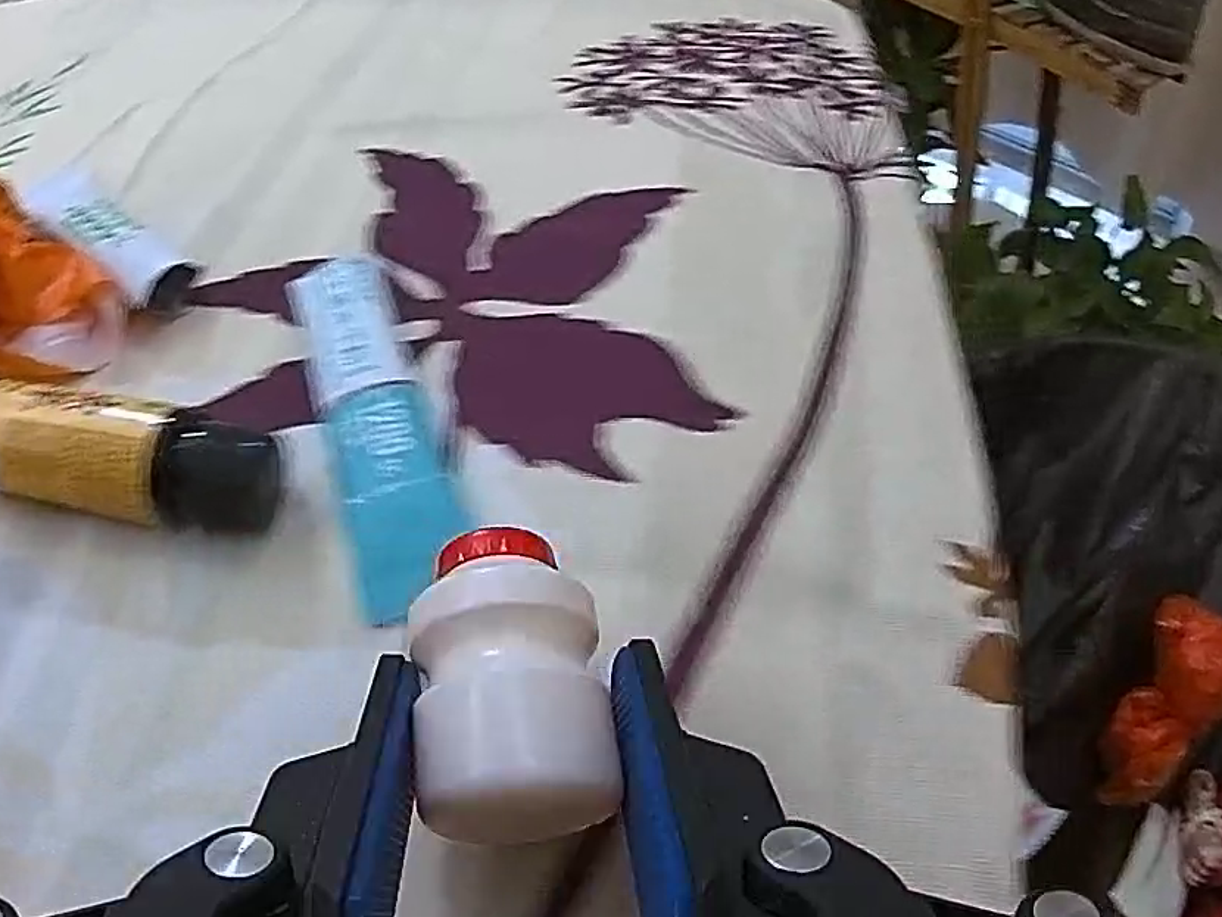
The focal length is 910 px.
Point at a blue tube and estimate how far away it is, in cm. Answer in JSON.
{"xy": [379, 429], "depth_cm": 17.1}
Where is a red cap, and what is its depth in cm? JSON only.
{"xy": [498, 548], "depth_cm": 12.1}
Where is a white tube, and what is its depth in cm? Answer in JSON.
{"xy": [111, 237], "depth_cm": 21.5}
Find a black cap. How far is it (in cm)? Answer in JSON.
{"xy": [221, 477], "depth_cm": 15.6}
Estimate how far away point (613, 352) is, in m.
0.189
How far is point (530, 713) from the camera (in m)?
0.102
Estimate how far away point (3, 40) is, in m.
0.379
